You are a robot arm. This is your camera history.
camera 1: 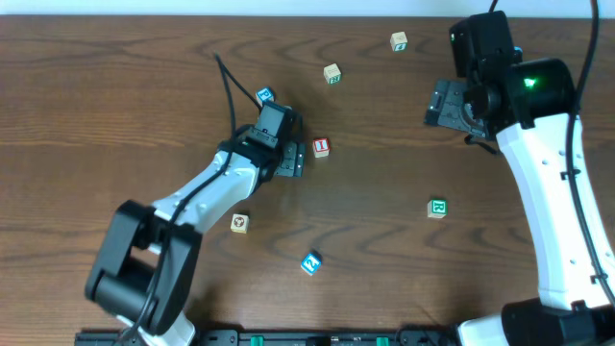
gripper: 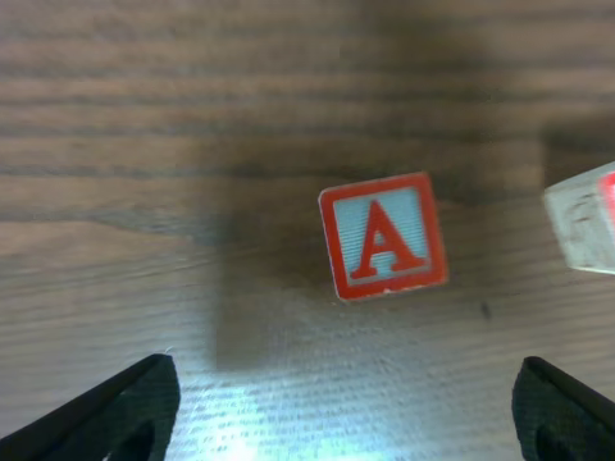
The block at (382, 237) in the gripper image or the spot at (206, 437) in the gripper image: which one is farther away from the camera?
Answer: the spot at (206, 437) in the gripper image
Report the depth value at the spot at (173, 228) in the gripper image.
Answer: 14.2 centimetres
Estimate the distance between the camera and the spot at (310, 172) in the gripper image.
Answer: 14.0 centimetres
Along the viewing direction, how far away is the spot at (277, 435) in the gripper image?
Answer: 13.9 centimetres
